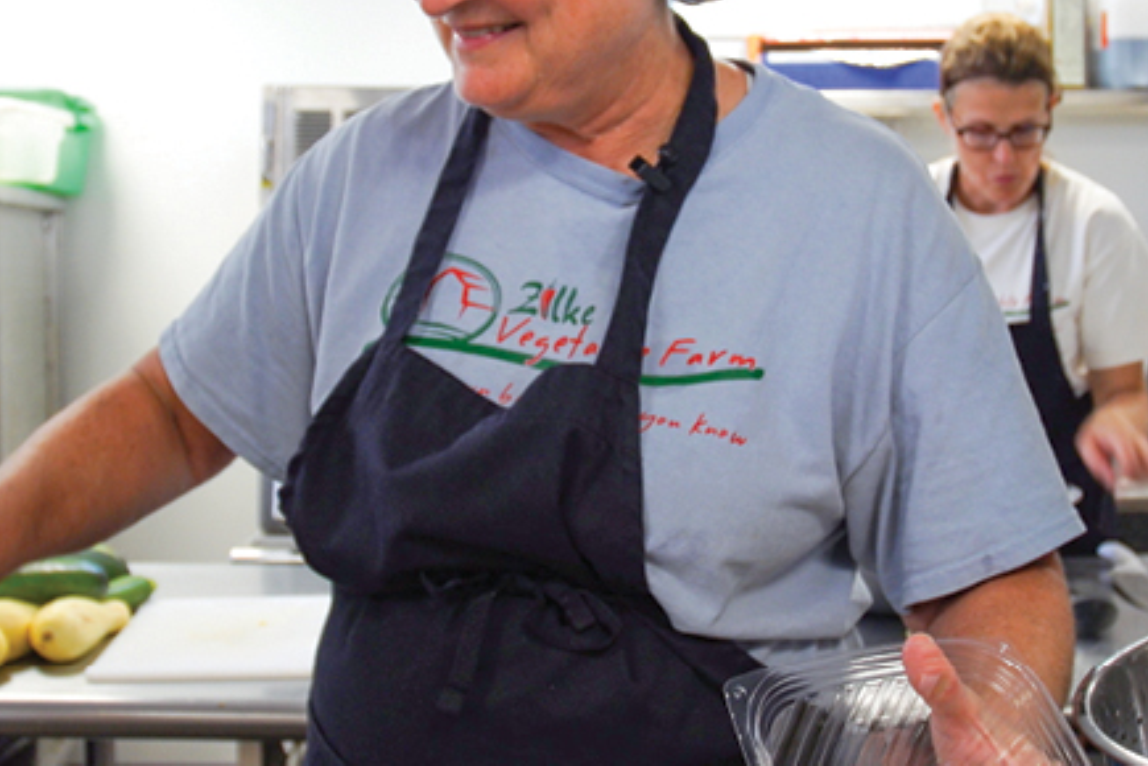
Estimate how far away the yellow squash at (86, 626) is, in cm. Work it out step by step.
Edges: (31, 650), (122, 600)
Actual size ≈ 13.3 cm
Apparent size = √((122 − 31)² + (650 − 600)²) = 104 px
Focal length ≈ 1320 px
Distance = focal length × actual size ÷ apparent size = 1320 × 13.3 ÷ 104 = 168.8 cm
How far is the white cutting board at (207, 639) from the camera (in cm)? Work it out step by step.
Edges: (108, 643), (320, 640)
Actual size ≈ 27.8 cm
Apparent size = √((320 − 108)² + (643 − 640)²) = 212 px
Distance = focal length × actual size ÷ apparent size = 1320 × 27.8 ÷ 212 = 173.1 cm
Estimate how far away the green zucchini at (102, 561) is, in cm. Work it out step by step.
Edges: (67, 557), (129, 574)
Actual size ≈ 9.7 cm
Apparent size = √((129 − 67)² + (574 − 557)²) = 64 px
Distance = focal length × actual size ÷ apparent size = 1320 × 9.7 ÷ 64 = 200.1 cm
